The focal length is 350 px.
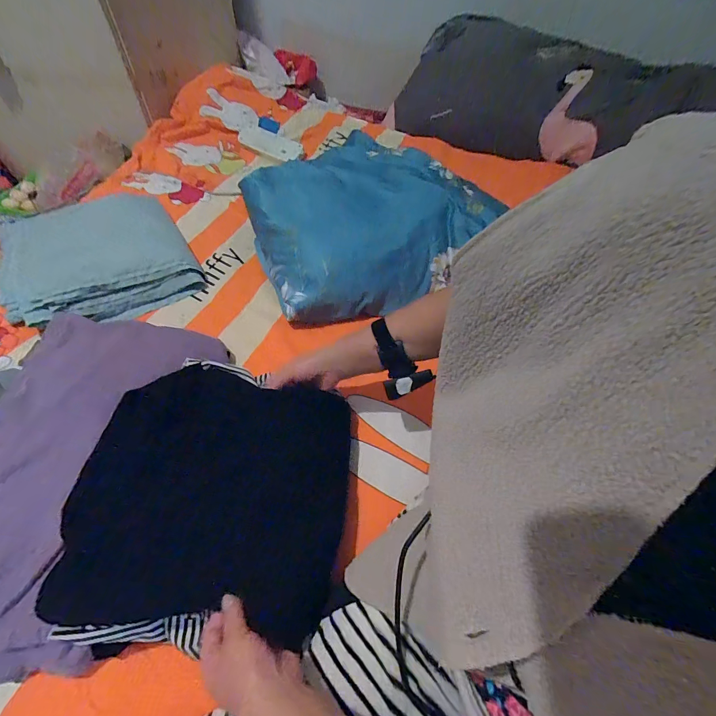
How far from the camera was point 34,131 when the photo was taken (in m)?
1.14

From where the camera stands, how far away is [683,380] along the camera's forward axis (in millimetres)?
160

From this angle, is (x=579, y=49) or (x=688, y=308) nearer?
(x=688, y=308)

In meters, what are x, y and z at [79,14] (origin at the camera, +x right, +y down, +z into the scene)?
(-0.710, -0.874, 0.842)

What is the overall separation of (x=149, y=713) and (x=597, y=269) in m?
0.63

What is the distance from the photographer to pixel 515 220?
20.8cm

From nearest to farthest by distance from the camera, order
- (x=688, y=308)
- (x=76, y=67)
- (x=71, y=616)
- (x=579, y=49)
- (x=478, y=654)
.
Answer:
1. (x=688, y=308)
2. (x=478, y=654)
3. (x=71, y=616)
4. (x=76, y=67)
5. (x=579, y=49)

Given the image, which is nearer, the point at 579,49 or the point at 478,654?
the point at 478,654

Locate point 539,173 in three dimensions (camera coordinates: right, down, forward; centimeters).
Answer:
(57.8, -59.2, 111.7)

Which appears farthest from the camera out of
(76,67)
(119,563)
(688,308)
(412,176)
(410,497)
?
(76,67)

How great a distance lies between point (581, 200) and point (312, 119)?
3.944 ft

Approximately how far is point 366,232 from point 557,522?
587 mm

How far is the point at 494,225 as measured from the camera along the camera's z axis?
0.21 m

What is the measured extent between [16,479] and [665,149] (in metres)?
0.69

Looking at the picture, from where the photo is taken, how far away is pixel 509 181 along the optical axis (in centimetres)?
112.6

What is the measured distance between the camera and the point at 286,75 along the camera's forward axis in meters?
1.32

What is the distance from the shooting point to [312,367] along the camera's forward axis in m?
0.49

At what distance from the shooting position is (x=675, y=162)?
167 mm

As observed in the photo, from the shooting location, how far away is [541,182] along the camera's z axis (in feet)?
3.78

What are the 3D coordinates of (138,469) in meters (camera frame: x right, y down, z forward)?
(-0.297, 0.150, 0.460)

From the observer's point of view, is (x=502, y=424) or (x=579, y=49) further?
(x=579, y=49)

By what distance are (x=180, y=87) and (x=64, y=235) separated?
0.69 metres

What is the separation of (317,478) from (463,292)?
15.20 inches
